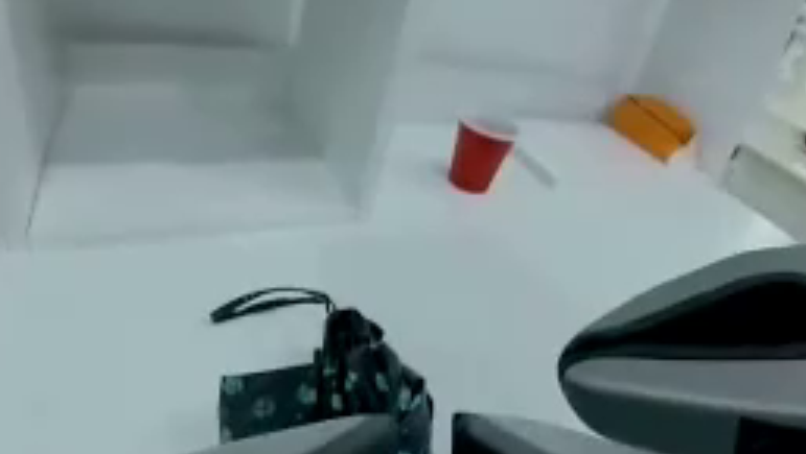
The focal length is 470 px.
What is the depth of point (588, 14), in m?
0.756
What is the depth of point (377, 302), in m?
0.356
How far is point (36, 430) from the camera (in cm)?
19.9
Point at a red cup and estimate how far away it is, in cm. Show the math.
Position in the image: (478, 142)
Edge pixels: (475, 193), (489, 119)
Apparent span = √((489 - 475)² + (193 - 119)²) = 75 px
True span ≈ 8.4 cm
Distance = focal length × true span / apparent span = 470 × 8.4 / 75 = 52.6 cm
